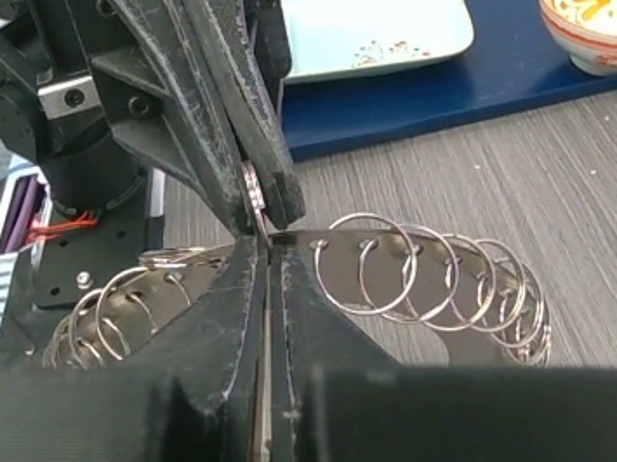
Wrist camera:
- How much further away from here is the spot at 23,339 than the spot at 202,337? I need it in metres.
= 0.314
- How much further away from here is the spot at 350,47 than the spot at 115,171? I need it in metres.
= 0.109
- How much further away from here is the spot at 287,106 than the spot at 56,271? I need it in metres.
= 0.093
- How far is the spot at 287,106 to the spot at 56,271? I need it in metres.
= 0.212
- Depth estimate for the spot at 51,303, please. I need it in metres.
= 0.417
